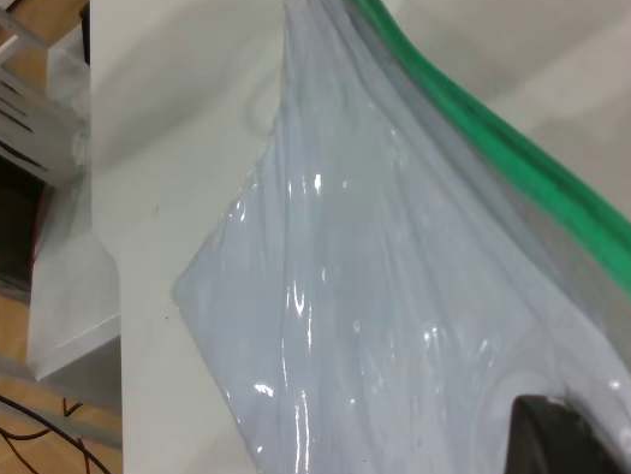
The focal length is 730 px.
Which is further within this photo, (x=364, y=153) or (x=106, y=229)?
(x=106, y=229)

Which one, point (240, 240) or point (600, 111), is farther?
point (240, 240)

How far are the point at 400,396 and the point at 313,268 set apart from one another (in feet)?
0.272

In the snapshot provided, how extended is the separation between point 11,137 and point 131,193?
29.08 inches

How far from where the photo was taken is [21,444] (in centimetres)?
166.3

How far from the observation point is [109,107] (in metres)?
0.555

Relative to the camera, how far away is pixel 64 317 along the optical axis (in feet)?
3.467

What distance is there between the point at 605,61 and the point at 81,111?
1.186 meters

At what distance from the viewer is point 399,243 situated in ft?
1.090

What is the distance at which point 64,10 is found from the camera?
8.640ft

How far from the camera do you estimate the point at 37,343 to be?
1067mm

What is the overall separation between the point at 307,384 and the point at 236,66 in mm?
234

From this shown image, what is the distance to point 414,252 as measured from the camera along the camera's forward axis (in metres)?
0.325

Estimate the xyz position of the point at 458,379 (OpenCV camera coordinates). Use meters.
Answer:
(0.056, 0.056, 0.289)

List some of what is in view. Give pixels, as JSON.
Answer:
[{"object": "strip", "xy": [512, 159]}]

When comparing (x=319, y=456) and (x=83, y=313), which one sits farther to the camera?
(x=83, y=313)

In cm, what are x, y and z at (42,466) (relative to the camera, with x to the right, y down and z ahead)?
(-59.8, 50.2, 158.7)

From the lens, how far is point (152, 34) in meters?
0.561
